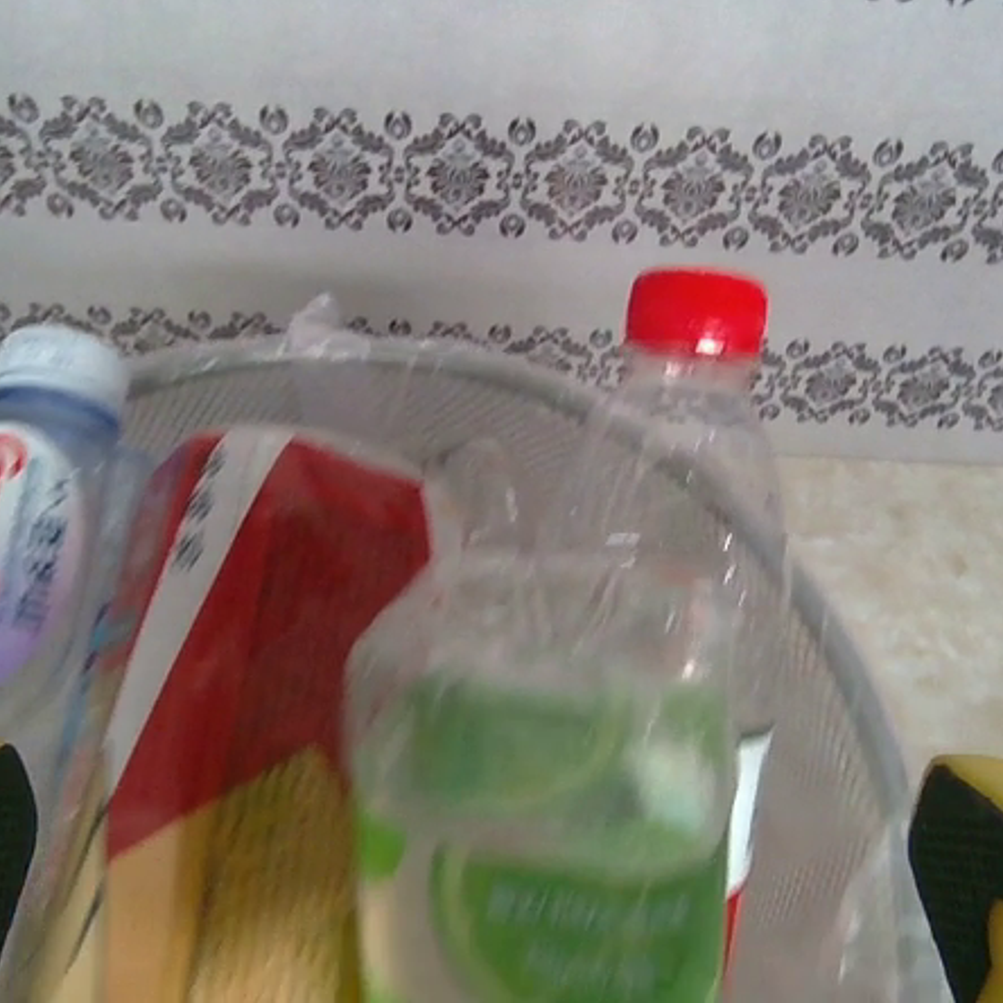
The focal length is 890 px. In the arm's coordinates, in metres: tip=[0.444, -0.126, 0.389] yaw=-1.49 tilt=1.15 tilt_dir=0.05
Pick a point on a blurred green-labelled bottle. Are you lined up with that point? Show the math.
Blurred green-labelled bottle: pixel (547, 825)
Going straight down, the gripper lands at: (448, 888)
Error right in the picture: about 0.013 m
Error up in the picture: about 0.006 m
Picture right, in the arm's axes = (cos(yaw), sin(yaw)) = (cos(-1.49), sin(-1.49)) = (0.081, -0.997)
Picture up, in the arm's axes = (-sin(yaw), cos(yaw)) = (0.997, 0.081)
Move = error right * picture right + error up * picture up = 0.013 * (0.081, -0.997) + 0.006 * (0.997, 0.081) = (0.007, -0.012) m
Goal = tip + move = (0.444, -0.126) + (0.007, -0.012) = (0.451, -0.138) m
Distance to move = sqrt(0.007^2 + (-0.012)^2) = 0.014 m
Lined up (within 0.02 m)? 0.014 < 0.02, so yes
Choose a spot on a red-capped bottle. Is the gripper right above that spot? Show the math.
Red-capped bottle: pixel (699, 371)
Going straight down, the gripper lands at: (448, 888)
Error right in the picture: about 0.058 m
Error up in the picture: about 0.120 m
Picture right, in the arm's axes = (cos(yaw), sin(yaw)) = (cos(-1.49), sin(-1.49)) = (0.081, -0.997)
Picture up, in the arm's axes = (-sin(yaw), cos(yaw)) = (0.997, 0.081)
Move = error right * picture right + error up * picture up = 0.058 * (0.081, -0.997) + 0.120 * (0.997, 0.081) = (0.124, -0.048) m
Goal = tip + move = (0.444, -0.126) + (0.124, -0.048) = (0.568, -0.174) m
Distance to move = sqrt(0.124^2 + (-0.048)^2) = 0.133 m
Lined up (within 0.02 m)? 0.133 >= 0.02, so no
